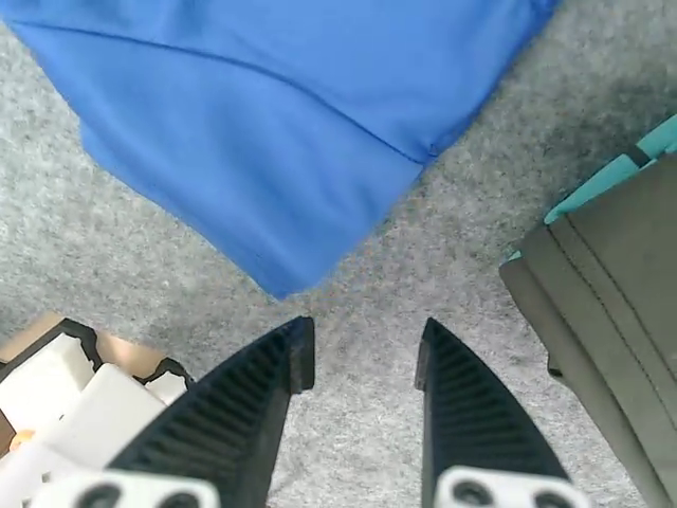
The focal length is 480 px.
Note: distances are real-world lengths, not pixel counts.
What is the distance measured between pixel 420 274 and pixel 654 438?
0.100 metres

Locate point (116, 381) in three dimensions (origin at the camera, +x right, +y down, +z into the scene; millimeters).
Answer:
(-102, 56, 210)

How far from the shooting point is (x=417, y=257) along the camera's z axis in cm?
20.4

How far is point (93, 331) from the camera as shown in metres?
0.246

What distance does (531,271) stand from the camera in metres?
0.151

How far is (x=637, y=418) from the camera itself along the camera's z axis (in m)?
0.155

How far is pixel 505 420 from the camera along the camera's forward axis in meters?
0.092

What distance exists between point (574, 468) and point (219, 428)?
23.8 cm

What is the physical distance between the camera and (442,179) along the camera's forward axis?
18.6 centimetres

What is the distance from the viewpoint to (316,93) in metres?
0.153

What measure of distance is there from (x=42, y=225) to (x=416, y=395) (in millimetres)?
193

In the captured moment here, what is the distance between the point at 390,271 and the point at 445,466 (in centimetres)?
13.1

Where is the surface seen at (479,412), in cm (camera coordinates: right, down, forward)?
(2.6, 3.1, 9.5)

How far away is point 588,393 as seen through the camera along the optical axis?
15.8cm

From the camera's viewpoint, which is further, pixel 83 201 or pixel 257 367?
pixel 83 201

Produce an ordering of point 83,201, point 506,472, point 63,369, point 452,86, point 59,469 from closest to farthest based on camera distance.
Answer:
point 506,472 → point 452,86 → point 59,469 → point 83,201 → point 63,369

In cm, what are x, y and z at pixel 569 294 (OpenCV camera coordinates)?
(6.7, 1.2, 14.6)

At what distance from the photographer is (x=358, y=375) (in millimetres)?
239

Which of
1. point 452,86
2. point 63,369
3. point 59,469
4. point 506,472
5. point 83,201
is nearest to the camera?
point 506,472

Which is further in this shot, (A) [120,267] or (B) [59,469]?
(A) [120,267]

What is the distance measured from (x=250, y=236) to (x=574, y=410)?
18.4 centimetres

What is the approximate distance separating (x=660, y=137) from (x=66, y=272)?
0.826 ft

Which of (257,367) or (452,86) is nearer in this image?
(257,367)
